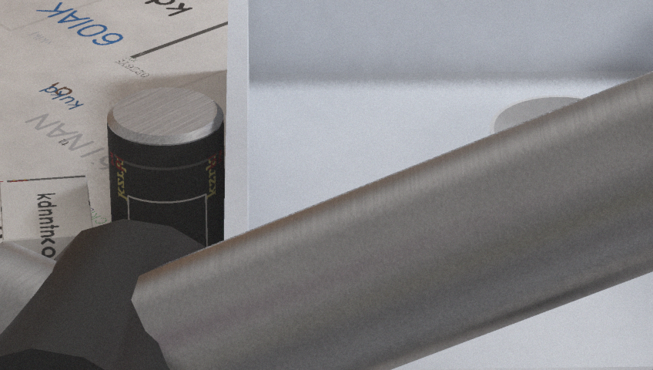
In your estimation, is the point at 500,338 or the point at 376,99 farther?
the point at 376,99

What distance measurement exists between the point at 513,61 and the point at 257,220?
11.58 inches

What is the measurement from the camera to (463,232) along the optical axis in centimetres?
89.8

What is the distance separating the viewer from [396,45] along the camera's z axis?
1740 millimetres

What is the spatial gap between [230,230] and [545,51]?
0.500 m

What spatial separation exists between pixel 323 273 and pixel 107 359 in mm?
91

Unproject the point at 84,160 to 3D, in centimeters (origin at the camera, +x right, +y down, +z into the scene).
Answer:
(-17.1, -1.7, 163.3)

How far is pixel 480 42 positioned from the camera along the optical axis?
174.0cm

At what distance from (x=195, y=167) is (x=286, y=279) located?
0.539 meters

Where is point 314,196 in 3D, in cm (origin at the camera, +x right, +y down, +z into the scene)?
(-0.8, 0.8, 158.5)

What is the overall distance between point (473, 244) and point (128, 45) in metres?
0.932

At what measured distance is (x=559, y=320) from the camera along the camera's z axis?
1.451 metres

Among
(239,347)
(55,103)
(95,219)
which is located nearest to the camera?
(239,347)

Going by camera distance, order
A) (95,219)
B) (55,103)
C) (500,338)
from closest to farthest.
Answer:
(500,338) → (95,219) → (55,103)

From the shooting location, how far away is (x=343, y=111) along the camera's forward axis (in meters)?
1.695

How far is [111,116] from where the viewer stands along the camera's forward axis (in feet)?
4.784

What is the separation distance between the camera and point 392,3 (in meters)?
1.722

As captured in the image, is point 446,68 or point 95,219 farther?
point 446,68

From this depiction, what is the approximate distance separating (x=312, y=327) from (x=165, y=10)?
0.966m

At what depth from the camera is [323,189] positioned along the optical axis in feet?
5.229

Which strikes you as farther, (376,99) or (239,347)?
(376,99)

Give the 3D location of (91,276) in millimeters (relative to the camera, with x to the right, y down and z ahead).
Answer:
(-97, 38, 953)

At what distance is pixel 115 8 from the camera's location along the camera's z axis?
6.080 feet
